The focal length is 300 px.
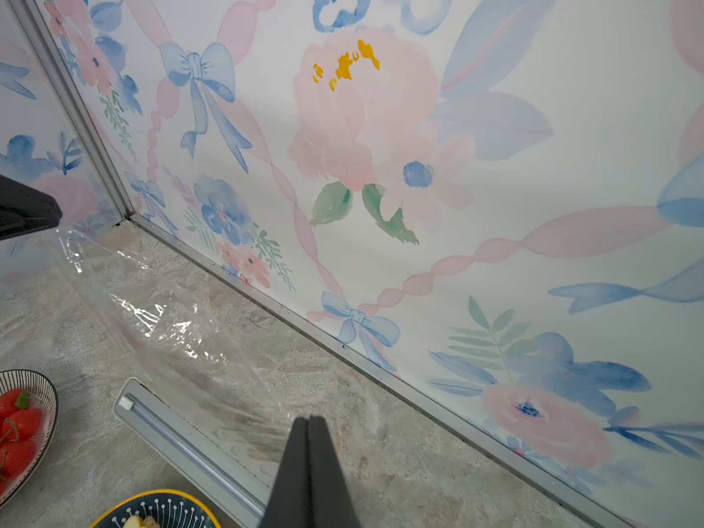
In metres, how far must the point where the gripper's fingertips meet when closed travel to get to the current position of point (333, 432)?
0.400

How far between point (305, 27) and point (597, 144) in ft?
0.869

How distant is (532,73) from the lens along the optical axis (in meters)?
0.233

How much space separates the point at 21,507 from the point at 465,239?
0.629 metres

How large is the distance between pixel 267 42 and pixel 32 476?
0.602 meters

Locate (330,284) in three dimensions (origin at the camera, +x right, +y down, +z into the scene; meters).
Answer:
(-0.039, 0.032, 0.490)

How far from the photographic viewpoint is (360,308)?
0.488 m

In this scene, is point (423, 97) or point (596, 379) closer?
point (423, 97)

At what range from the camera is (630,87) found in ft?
0.710

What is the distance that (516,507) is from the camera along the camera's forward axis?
42.8 cm

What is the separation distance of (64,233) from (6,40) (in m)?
0.357

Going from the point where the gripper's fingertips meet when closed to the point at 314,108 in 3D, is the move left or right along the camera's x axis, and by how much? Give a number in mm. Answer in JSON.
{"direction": "left", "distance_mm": 32}

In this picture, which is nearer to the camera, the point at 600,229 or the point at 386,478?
the point at 600,229

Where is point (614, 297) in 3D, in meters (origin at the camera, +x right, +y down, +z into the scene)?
(0.231, 0.028, 0.296)

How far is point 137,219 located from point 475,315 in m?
0.789

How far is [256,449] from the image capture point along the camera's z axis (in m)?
0.417

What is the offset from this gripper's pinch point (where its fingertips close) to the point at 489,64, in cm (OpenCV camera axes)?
(11.5, -19.3, 14.6)

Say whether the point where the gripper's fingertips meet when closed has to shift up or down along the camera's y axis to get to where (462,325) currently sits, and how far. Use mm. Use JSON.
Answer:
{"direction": "down", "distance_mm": 23}

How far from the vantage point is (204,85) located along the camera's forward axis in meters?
0.383

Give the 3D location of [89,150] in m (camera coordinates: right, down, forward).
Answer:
(-0.598, -0.242, 0.604)

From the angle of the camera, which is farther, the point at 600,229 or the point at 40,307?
the point at 40,307

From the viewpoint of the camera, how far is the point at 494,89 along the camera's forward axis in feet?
0.814

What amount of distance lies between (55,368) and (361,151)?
23.29 inches

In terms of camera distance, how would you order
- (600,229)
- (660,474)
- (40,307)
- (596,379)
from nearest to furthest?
(600,229)
(596,379)
(660,474)
(40,307)

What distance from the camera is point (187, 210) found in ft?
1.927

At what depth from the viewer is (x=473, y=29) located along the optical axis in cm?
23.3

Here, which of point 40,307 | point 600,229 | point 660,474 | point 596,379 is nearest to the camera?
point 600,229
